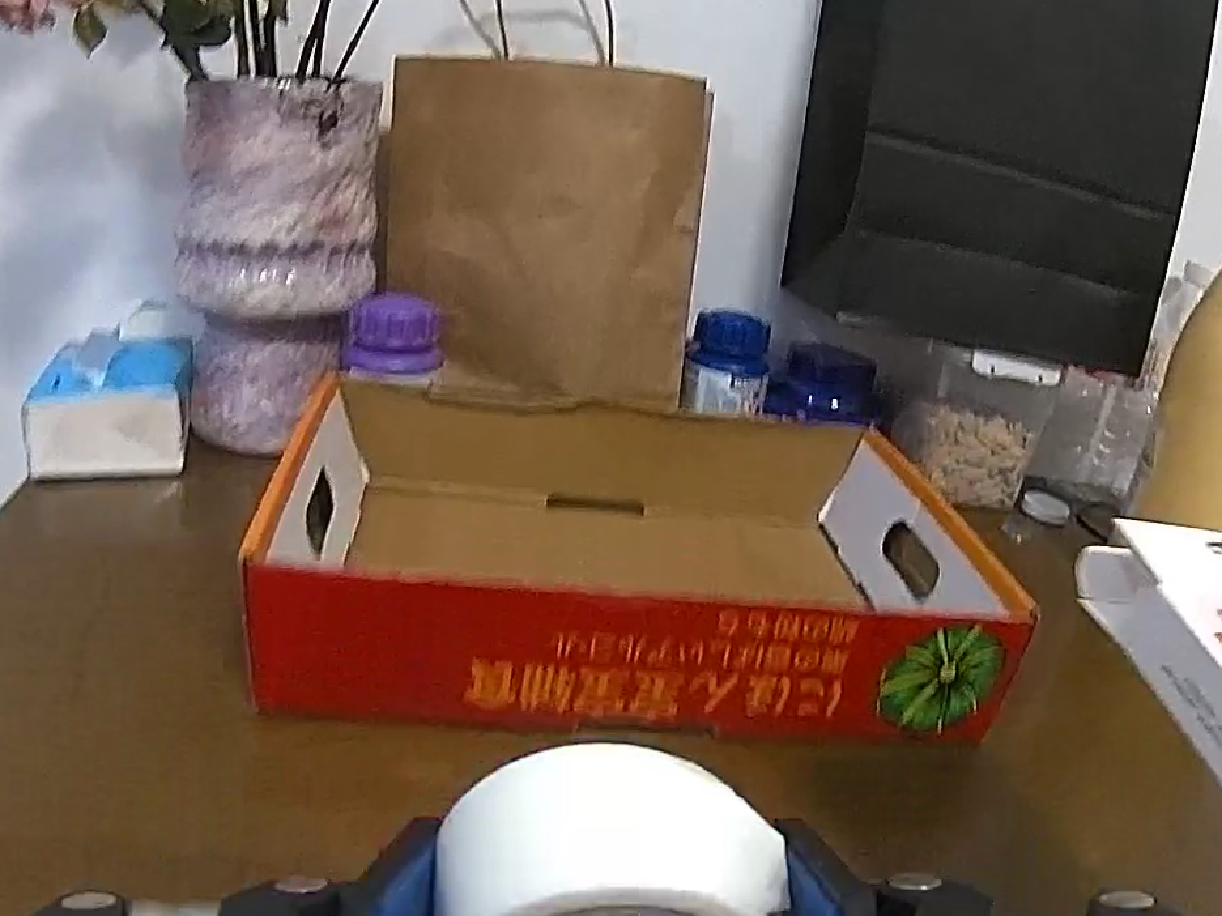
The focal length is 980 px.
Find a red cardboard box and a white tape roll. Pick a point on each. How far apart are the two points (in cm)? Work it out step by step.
Red cardboard box: pixel (665, 552), depth ≈ 54.6 cm
White tape roll: pixel (607, 887), depth ≈ 11.3 cm
Offset in the image plane ≈ 6.9 cm
Depth offset = 54.6 - 11.3 = 43.3 cm
Total distance = sqrt(offset in the image plane^2 + depth offset^2) = sqrt(6.9^2 + 43.3^2) = 43.8 cm
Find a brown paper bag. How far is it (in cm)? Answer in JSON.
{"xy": [541, 186], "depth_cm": 57.4}
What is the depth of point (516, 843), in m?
0.120
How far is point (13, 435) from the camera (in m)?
0.673
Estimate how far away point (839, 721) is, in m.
0.406
